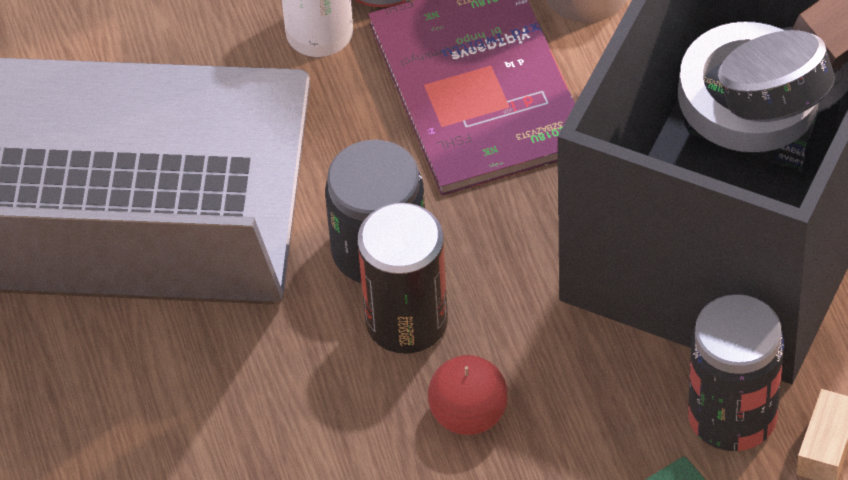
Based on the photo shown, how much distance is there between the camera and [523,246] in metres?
2.765

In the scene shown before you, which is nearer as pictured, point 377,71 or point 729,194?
point 729,194

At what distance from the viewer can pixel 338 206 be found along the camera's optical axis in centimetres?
267.8

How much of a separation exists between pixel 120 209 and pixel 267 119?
0.486ft

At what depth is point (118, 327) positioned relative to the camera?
8.972 feet

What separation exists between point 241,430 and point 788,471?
1.403 feet

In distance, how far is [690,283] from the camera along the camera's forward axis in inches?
103.52

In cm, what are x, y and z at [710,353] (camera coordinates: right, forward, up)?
(21.4, 255.0, -8.5)

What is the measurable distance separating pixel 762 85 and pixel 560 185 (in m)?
0.171

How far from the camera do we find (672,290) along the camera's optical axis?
2.648 meters

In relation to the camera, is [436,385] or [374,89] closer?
[436,385]

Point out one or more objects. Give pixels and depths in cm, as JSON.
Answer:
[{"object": "laptop", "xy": [148, 166], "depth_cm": 281.0}, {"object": "book", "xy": [475, 86], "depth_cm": 284.3}]

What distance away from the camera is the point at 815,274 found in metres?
2.606

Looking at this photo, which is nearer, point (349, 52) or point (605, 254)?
point (605, 254)

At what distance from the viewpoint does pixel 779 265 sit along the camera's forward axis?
255.7cm

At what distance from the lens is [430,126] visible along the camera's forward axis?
111.07 inches

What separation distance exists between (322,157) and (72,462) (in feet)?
1.140

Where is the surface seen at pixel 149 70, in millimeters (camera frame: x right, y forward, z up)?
(-231, 2869, 143)
